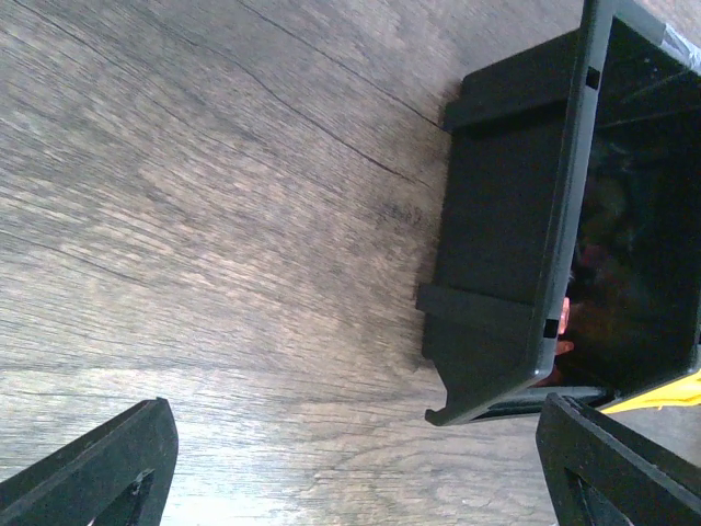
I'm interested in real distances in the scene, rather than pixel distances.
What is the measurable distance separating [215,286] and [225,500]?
0.305 feet

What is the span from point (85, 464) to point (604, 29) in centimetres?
19.2

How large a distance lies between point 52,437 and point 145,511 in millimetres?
98

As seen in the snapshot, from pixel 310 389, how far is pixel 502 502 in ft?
0.529

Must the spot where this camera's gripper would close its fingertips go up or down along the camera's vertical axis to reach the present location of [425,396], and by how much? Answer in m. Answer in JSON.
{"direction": "down", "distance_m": 0.035}

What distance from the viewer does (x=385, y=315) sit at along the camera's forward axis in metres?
0.213

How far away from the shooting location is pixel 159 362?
0.166 m

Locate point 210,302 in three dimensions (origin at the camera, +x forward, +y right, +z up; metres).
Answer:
(0.173, -0.058, -0.015)

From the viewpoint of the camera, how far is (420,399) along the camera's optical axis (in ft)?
0.749

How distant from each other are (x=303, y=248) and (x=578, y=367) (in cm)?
18.0

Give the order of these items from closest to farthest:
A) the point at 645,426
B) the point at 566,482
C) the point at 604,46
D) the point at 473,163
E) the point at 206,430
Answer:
the point at 566,482 → the point at 604,46 → the point at 206,430 → the point at 473,163 → the point at 645,426

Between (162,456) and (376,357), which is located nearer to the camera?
(162,456)

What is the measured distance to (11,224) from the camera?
5.53 inches

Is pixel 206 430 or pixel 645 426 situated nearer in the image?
pixel 206 430

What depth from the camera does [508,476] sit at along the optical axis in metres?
0.268

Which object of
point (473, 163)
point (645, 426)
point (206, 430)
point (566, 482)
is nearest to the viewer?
point (566, 482)

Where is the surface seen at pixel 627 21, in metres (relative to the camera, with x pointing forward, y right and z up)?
(0.156, 0.100, 0.090)

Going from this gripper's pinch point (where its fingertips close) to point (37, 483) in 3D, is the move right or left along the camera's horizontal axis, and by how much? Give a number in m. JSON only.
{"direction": "left", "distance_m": 0.044}

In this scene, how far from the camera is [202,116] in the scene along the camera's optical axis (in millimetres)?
165

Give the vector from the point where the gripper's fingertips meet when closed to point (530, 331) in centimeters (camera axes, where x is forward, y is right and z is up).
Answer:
(5.8, 6.2, 1.2)

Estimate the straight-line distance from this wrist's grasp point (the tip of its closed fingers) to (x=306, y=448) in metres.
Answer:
0.118

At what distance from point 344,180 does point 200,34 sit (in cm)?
8.0

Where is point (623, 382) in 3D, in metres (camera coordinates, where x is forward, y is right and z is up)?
(0.232, 0.147, -0.063)

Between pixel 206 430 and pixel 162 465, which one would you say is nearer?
pixel 162 465

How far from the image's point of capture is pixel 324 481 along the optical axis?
0.205 meters

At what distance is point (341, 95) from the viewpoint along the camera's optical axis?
0.191m

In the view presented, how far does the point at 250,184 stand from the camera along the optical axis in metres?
0.176
